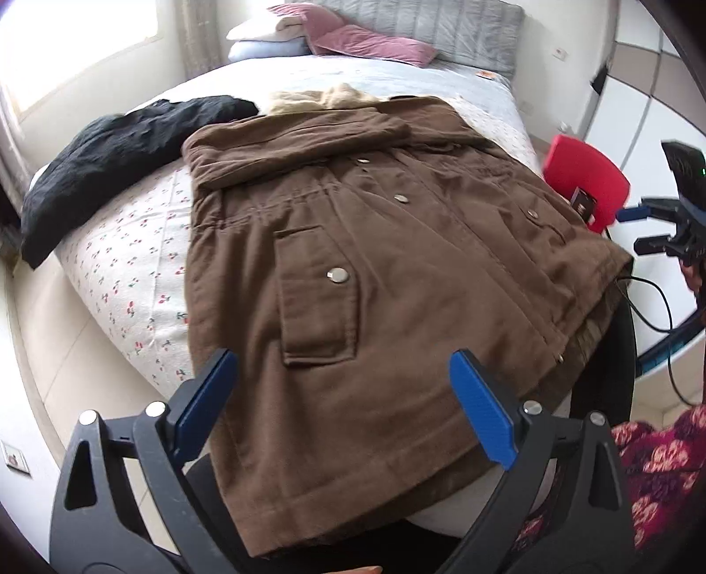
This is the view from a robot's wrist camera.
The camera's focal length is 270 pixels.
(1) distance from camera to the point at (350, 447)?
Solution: 15.0cm
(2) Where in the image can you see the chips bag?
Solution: I don't see any chips bag in this image.
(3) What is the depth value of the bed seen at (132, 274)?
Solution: 23.8cm
